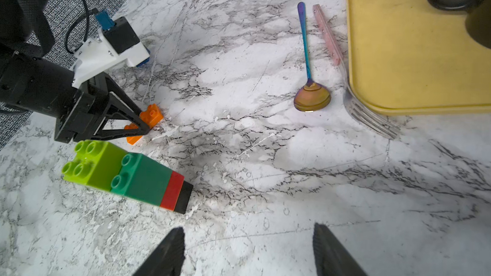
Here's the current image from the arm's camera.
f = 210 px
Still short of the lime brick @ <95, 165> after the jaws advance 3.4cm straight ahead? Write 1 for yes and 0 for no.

1

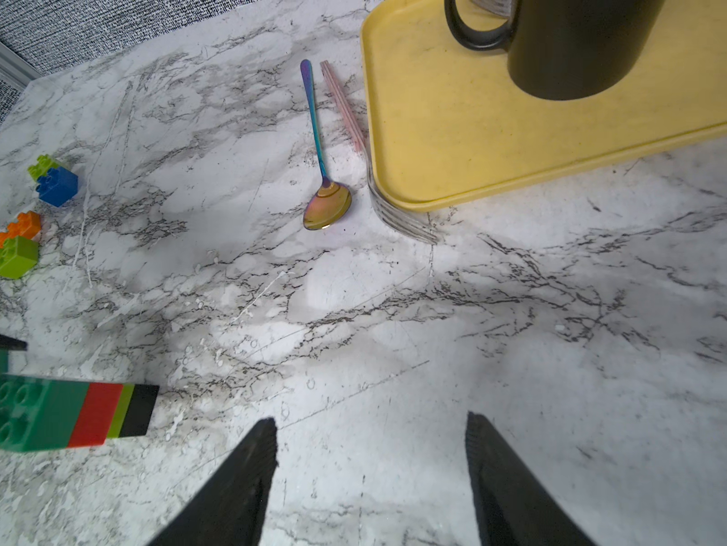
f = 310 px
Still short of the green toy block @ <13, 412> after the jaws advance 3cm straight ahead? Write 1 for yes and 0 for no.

1

